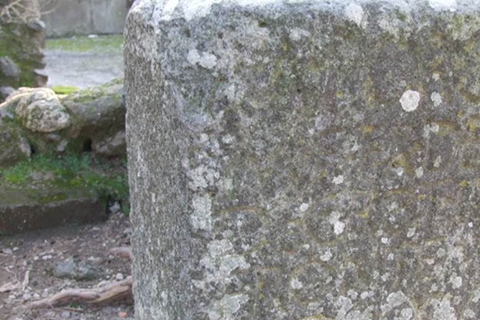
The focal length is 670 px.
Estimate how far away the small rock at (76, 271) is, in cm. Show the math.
Edge pixels: (52, 268), (101, 275)
Physical size ≈ 25.5 cm
Size in the image = √((101 − 52)² + (275 − 268)²) = 49 px
Depth = focal length × physical size / size in the image = 670 × 25.5 / 49 = 348.7 cm
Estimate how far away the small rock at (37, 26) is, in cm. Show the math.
Edge pixels: (27, 26), (45, 26)
Physical size ≈ 14.0 cm
Size in the image = 45 − 27 = 18 px
Depth = focal length × physical size / size in the image = 670 × 14.0 / 18 = 521.1 cm
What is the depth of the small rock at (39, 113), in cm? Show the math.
Edge pixels: (14, 112), (68, 112)
Physical size ≈ 31.2 cm
Size in the image = 68 − 14 = 54 px
Depth = focal length × physical size / size in the image = 670 × 31.2 / 54 = 387.1 cm
